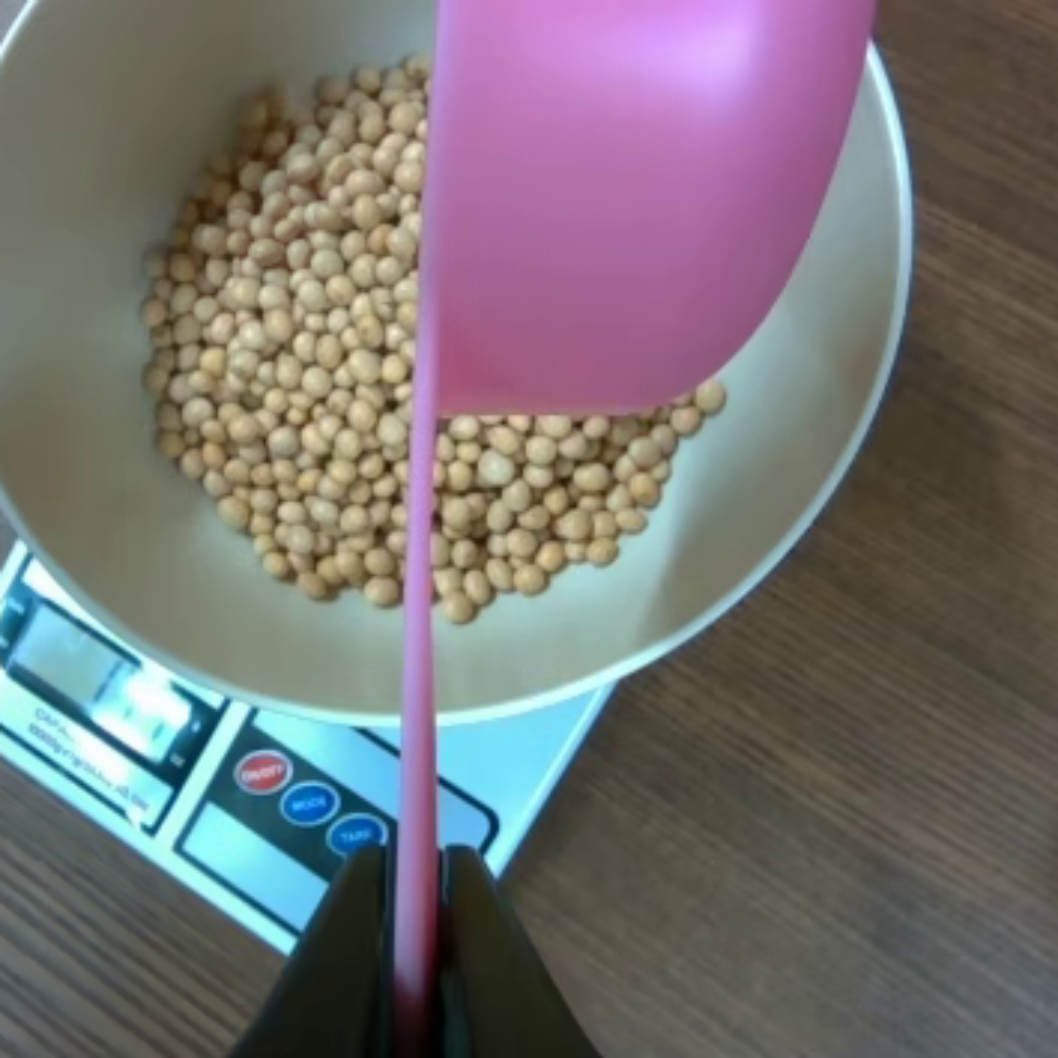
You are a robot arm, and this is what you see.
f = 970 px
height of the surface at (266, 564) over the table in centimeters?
5.1 cm.
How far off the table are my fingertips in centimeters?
16.4 cm.
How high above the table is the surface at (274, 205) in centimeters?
5.7 cm.
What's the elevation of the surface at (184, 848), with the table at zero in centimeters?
1.5 cm.
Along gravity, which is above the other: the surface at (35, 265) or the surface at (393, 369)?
The surface at (35, 265).
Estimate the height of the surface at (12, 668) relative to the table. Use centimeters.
1.7 cm.
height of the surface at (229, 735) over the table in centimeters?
1.9 cm.
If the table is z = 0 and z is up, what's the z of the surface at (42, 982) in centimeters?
0.0 cm.
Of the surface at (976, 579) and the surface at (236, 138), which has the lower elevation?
The surface at (976, 579).
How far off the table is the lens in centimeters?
26.0 cm.
